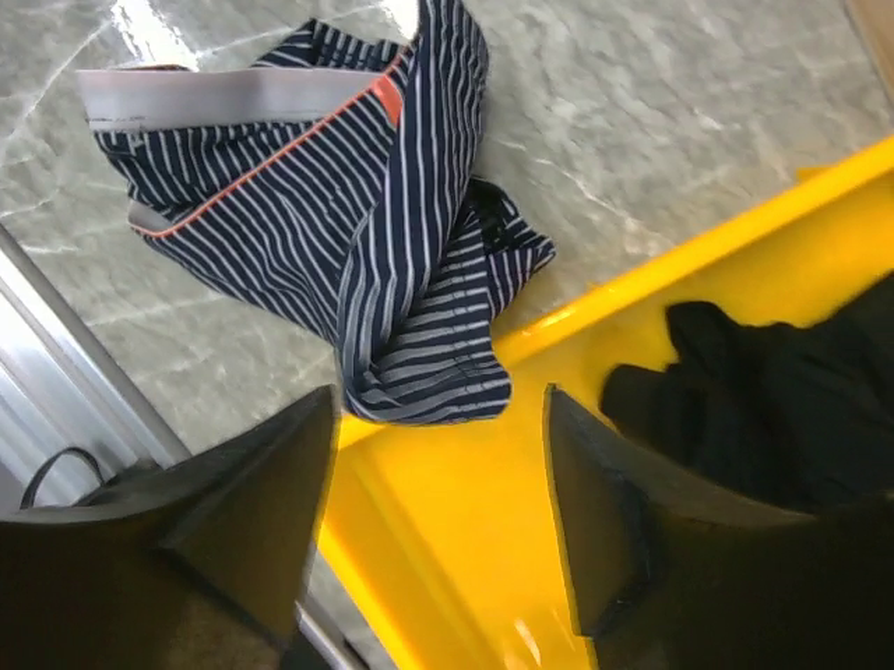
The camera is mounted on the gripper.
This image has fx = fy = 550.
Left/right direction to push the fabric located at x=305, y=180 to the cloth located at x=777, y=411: right.
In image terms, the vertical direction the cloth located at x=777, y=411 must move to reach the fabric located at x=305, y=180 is up.
